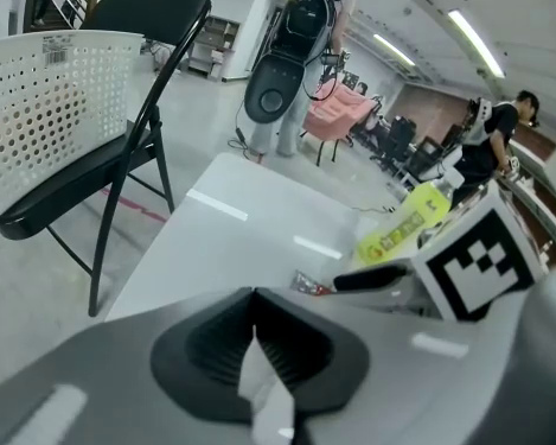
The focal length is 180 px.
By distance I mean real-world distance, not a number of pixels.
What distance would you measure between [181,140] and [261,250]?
1214mm

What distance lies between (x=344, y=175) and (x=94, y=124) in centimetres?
210.3

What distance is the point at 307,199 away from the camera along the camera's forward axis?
38.6cm

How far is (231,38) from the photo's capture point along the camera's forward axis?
2307 millimetres

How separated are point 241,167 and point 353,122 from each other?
1796 millimetres

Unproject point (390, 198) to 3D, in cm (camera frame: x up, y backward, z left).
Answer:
(28.6, -225.8, -152.9)

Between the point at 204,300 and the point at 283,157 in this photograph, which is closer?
the point at 204,300

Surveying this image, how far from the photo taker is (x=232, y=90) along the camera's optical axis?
2.64 meters

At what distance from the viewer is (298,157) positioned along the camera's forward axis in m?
1.69

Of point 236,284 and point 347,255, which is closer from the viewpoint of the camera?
point 236,284

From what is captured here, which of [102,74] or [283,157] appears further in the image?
[283,157]

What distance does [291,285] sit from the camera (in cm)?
23.4

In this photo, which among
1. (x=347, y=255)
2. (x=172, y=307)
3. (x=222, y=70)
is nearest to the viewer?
(x=172, y=307)

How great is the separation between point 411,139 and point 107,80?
4.62 metres

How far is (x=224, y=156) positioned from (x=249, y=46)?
16.233 ft

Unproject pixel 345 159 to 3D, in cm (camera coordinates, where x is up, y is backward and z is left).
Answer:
(88.8, -245.9, -99.9)

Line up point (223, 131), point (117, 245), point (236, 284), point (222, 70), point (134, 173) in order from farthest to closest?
point (222, 70), point (223, 131), point (134, 173), point (117, 245), point (236, 284)

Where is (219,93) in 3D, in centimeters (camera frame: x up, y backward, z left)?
(201.4, -225.1, 86.3)

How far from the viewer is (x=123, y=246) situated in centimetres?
49.5

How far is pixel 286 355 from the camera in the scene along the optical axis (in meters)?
0.08

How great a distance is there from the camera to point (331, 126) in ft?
4.98

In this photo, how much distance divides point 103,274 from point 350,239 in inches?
27.96

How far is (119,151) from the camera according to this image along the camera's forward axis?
250mm
